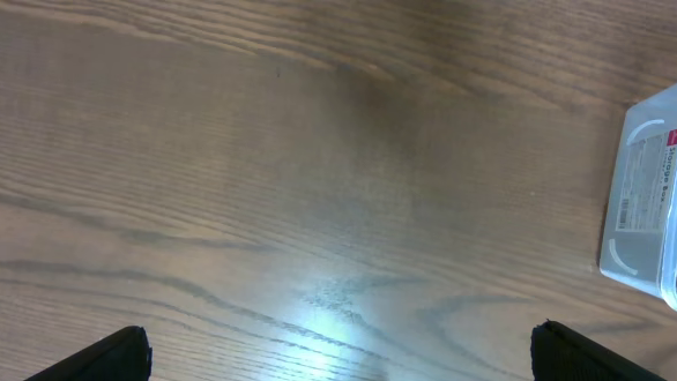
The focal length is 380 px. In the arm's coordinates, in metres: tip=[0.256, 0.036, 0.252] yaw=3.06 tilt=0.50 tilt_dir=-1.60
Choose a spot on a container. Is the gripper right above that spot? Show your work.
Container: pixel (659, 258)
Going straight down, the gripper lands at: (357, 255)
Error right in the picture ~ 0.206 m
Error up in the picture ~ 0.010 m
Picture right, in the arm's axes = (cos(yaw), sin(yaw)) = (cos(3.06), sin(3.06)) = (-0.997, 0.082)
Picture up, in the arm's axes = (-sin(yaw), cos(yaw)) = (-0.082, -0.997)
Move = error right * picture right + error up * picture up = 0.206 * (-0.997, 0.082) + 0.010 * (-0.082, -0.997) = (-0.206, 0.007) m
Target = tip + move = (0.256, 0.036) + (-0.206, 0.007) = (0.050, 0.043) m
Length of the move = sqrt((-0.206)**2 + 0.007**2) = 0.206 m
Lined up (within 0.02 m)? 0.206 >= 0.02, so no
